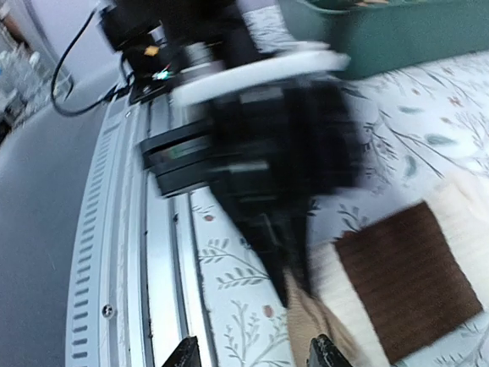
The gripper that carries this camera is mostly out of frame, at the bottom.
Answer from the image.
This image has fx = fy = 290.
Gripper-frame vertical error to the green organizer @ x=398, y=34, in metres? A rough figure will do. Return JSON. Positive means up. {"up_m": 0.14}
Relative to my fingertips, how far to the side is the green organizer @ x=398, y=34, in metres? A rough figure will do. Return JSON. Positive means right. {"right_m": 0.15}
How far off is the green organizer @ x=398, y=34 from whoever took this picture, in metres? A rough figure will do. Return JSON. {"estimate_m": 0.23}
